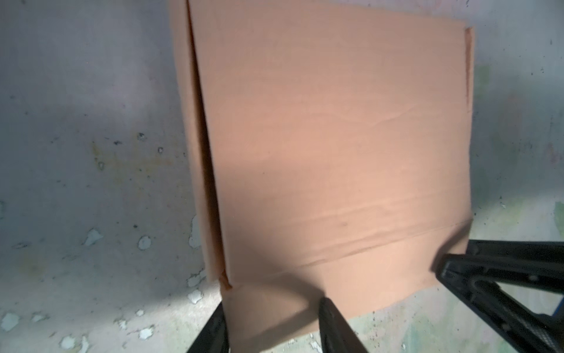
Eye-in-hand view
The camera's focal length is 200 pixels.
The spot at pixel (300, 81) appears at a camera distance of 8.0 cm.
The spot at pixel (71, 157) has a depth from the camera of 9.7 cm.
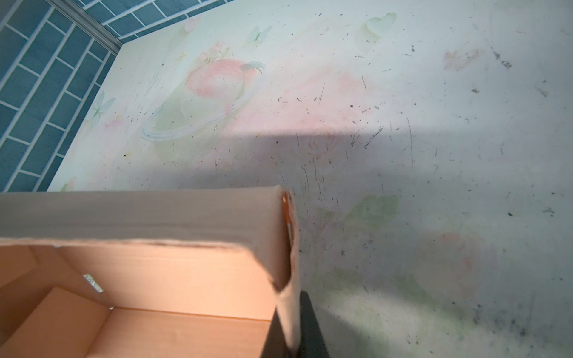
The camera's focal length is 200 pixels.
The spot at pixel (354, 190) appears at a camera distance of 19.8 cm.
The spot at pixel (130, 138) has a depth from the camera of 40.7 cm.
